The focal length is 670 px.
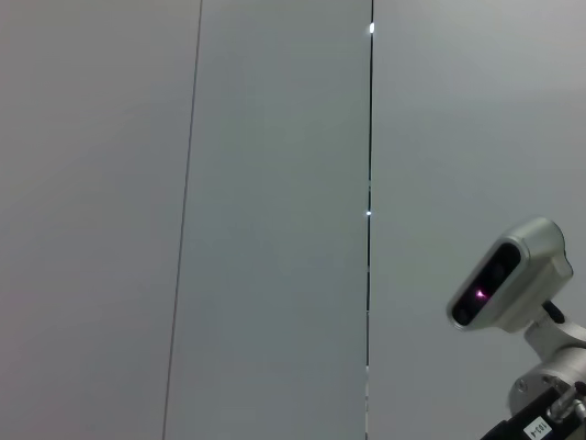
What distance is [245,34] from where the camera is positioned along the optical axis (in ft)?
2.456

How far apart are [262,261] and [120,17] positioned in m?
0.298

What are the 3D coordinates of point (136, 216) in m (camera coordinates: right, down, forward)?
(-0.142, -0.003, 0.605)

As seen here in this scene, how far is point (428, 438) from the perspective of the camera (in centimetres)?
84.7

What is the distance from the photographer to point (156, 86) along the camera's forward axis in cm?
63.6

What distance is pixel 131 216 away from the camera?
1.965ft

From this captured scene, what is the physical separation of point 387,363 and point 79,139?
1.681ft

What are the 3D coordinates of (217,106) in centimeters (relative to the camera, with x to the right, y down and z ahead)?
(-8.0, -12.0, 70.5)

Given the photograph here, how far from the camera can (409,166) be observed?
0.907 m

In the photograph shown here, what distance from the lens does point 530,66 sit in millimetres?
848

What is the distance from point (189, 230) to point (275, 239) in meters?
0.139

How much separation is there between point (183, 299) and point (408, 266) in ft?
1.173

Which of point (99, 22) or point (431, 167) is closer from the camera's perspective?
point (99, 22)

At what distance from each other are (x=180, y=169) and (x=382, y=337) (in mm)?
389

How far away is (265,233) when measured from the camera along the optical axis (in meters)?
0.753

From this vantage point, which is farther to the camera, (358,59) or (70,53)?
(358,59)

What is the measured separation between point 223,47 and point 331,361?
40.3 centimetres

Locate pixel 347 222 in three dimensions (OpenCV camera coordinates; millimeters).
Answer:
(73, 3, 892)

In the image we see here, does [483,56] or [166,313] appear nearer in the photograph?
[166,313]

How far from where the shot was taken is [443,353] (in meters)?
0.856

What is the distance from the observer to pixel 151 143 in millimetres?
627
